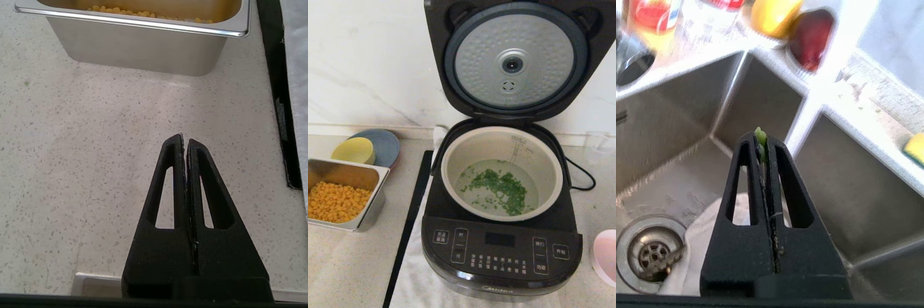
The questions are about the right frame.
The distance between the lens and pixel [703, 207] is 51 centimetres.
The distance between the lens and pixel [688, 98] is 41 centimetres.
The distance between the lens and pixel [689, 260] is 44 centimetres.
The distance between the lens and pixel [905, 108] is 50 centimetres.
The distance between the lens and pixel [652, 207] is 47 centimetres.
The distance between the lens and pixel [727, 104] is 54 centimetres.
